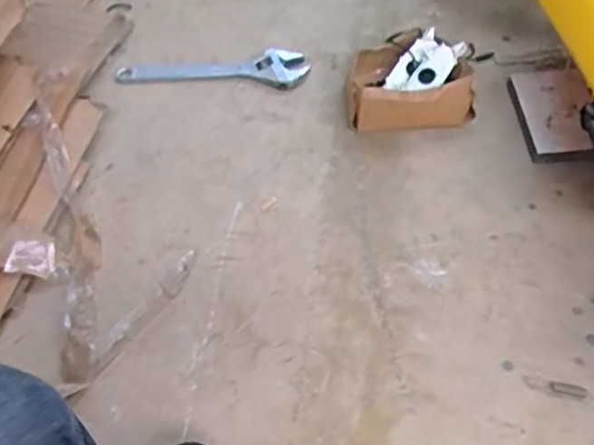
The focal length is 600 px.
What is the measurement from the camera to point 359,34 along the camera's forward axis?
1.150 meters

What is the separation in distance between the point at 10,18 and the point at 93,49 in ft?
0.732

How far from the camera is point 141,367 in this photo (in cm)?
79.1

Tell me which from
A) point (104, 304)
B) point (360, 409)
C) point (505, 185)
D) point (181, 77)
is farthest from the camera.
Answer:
point (181, 77)

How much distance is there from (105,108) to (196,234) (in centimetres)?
30.2

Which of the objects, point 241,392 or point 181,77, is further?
point 181,77

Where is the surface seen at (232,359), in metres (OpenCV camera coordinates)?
(-0.087, 0.184, 0.794)

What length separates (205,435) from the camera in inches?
29.09

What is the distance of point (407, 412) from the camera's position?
74.8 centimetres

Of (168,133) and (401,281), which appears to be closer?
(401,281)

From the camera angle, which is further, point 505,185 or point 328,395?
point 505,185

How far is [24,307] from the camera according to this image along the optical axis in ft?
2.756

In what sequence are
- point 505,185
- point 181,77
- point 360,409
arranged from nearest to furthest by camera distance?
point 360,409 < point 505,185 < point 181,77

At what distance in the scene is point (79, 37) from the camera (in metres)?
1.185

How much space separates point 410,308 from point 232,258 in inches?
10.52

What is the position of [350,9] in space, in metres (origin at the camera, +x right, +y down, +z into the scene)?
(0.105, -0.422, 1.193)

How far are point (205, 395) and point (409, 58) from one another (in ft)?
2.119

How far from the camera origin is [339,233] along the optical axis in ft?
2.969

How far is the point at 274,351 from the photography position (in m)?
0.798

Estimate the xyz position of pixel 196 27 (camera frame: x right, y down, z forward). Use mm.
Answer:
(-189, -368, 1128)

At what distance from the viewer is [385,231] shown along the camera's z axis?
90.3 cm

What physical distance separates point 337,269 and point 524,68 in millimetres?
530

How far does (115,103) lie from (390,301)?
1.931 ft
